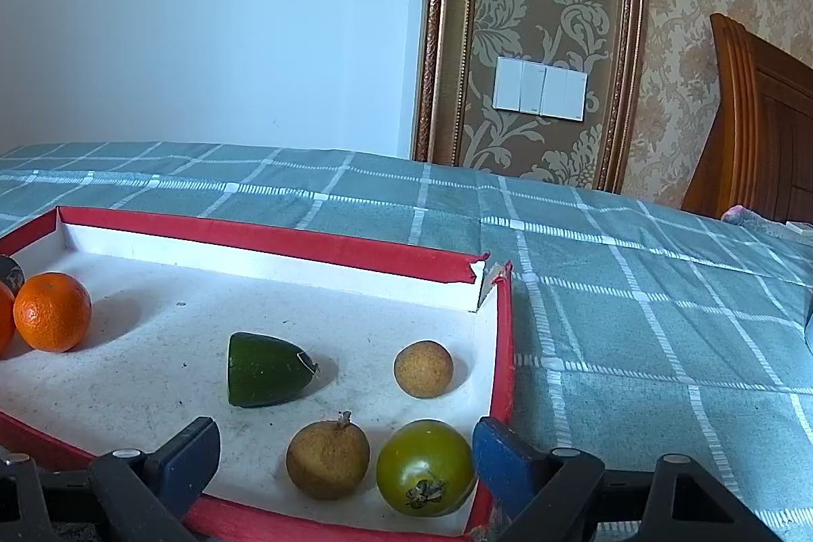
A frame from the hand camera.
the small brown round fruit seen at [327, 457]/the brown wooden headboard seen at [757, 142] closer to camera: the small brown round fruit
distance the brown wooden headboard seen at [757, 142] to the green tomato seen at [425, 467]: 104.6 cm
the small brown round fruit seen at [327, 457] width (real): 3.0 cm
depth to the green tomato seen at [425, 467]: 15.7 cm
